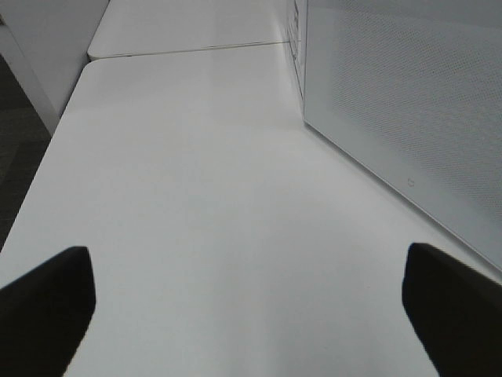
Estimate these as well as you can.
From the fingertips, the distance to the microwave at (400, 78) comes to 29.4 centimetres.
